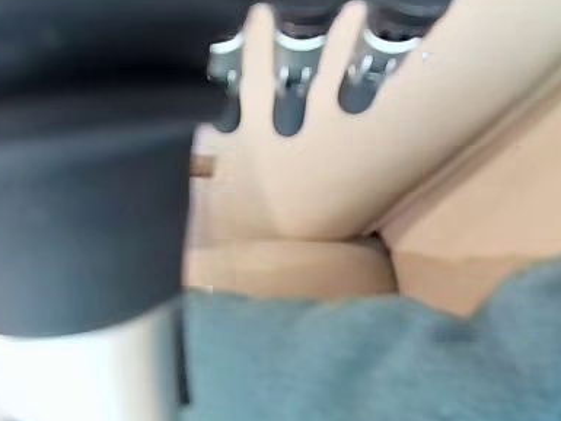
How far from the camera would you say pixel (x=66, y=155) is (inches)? roughly 3.1 inches
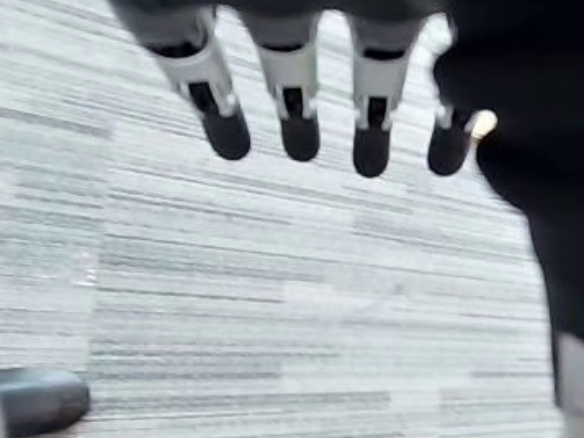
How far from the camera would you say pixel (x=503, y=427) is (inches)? roughly 27.1 inches
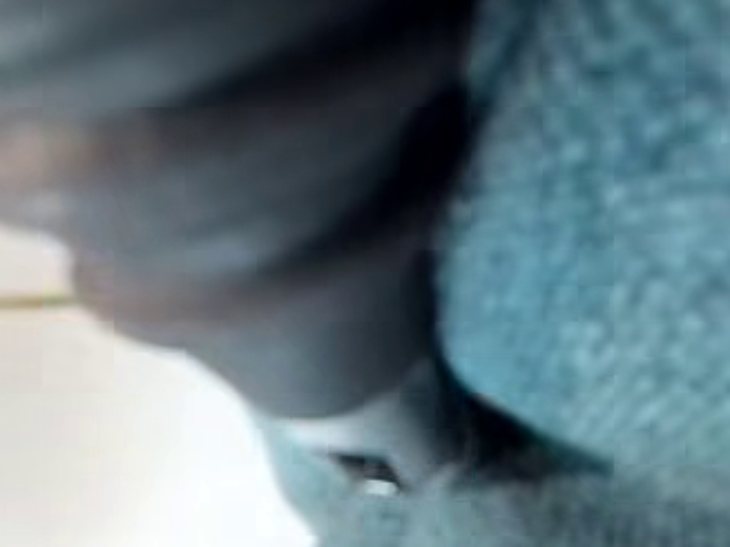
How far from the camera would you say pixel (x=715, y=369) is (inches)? roughly 2.5 inches
